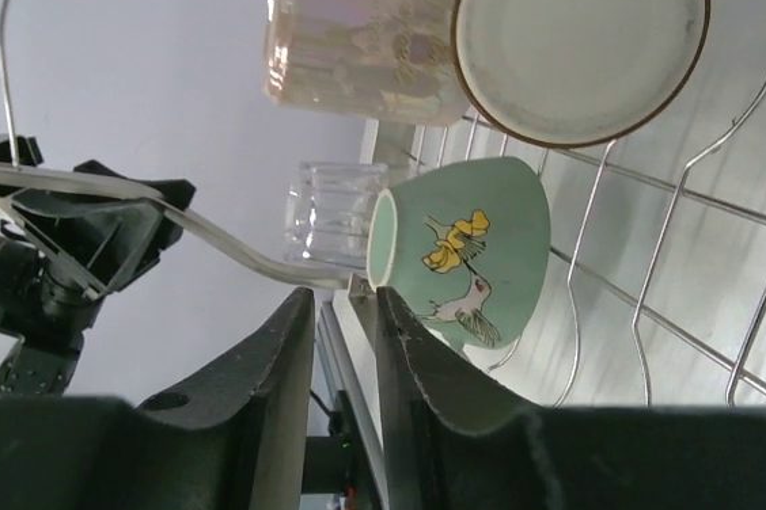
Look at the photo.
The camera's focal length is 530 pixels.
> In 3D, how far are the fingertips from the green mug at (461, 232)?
The green mug at (461, 232) lies roughly 10.5 centimeters from the fingertips.
